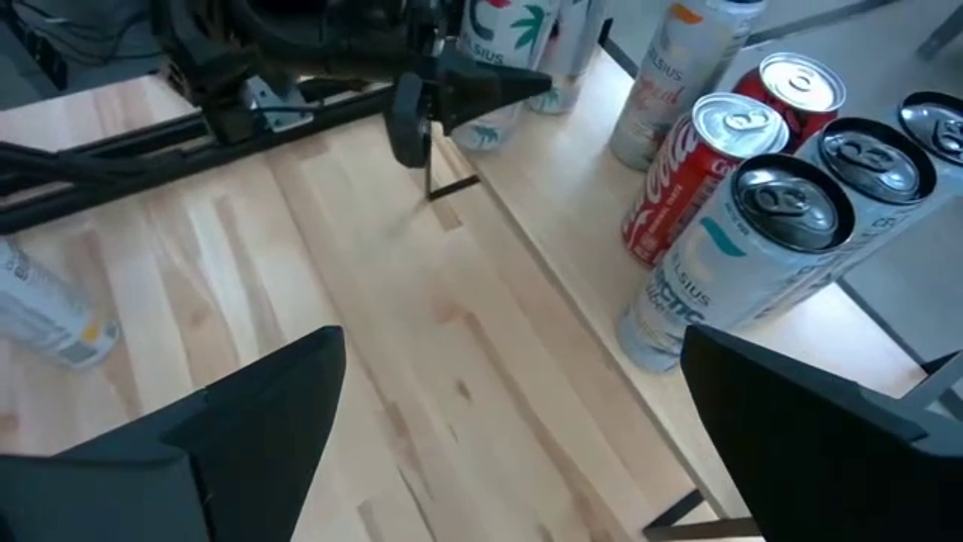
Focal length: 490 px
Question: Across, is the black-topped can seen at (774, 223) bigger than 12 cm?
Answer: Nope.

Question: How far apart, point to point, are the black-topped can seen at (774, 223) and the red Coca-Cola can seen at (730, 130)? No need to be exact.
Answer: 9 cm.

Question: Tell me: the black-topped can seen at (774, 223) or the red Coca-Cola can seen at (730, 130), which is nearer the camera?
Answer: The black-topped can.

